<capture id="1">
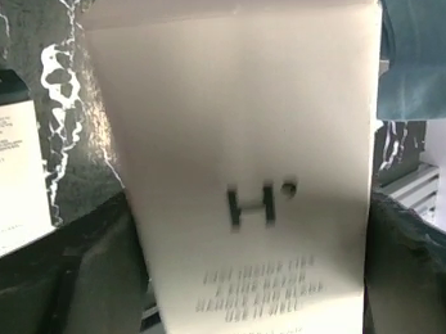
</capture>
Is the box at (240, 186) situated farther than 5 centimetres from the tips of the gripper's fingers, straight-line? No.
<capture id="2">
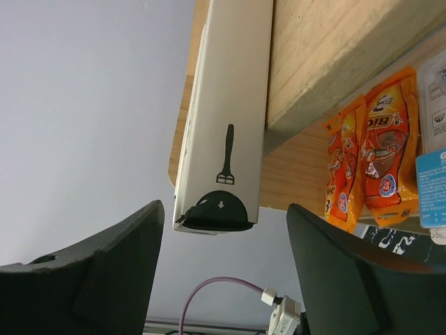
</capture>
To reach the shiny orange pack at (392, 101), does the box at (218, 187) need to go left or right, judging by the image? right
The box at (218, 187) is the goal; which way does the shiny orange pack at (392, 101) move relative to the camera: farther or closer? closer
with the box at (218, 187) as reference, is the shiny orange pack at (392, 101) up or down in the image up
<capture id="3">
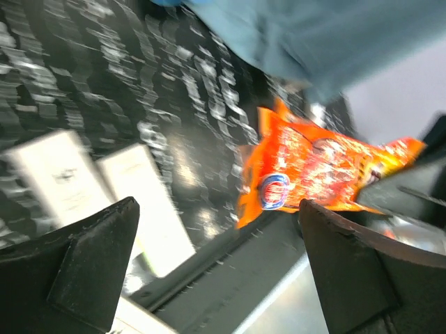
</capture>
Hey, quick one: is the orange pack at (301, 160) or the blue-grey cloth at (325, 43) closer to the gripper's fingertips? orange pack
